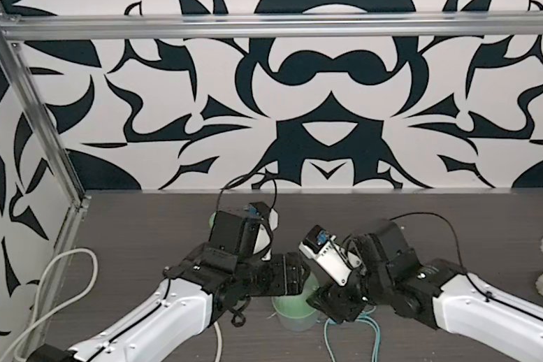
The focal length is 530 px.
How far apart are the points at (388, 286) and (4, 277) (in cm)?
73.9
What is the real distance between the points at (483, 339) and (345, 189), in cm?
70.5
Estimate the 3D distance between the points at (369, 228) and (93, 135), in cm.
72.6
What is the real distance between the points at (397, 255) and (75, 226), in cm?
82.9
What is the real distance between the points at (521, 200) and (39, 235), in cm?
108.3
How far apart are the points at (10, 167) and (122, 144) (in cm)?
23.1
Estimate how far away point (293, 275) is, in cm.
80.5
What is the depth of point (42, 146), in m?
1.12
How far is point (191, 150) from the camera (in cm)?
117.3
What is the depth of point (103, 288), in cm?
103.5
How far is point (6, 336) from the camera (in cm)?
99.7
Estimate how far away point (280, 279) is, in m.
0.80
